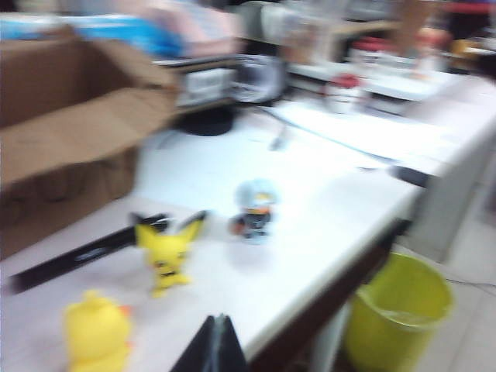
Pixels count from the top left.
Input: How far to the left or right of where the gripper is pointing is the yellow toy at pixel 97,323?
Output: 8.6 cm to the left
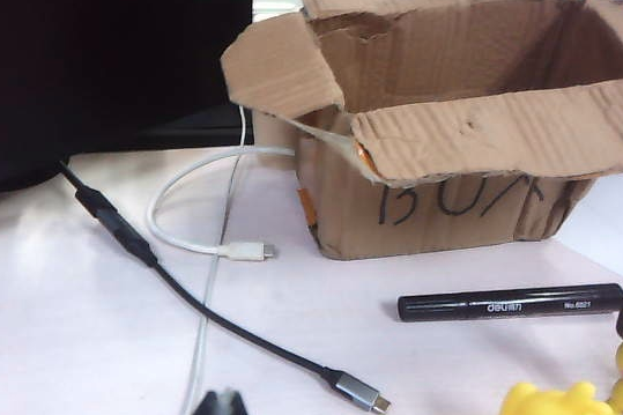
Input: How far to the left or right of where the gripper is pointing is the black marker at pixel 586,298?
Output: 19.5 cm to the right
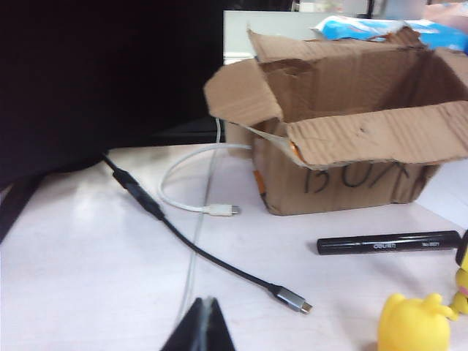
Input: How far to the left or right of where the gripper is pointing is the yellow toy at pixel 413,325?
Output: 11.6 cm to the right
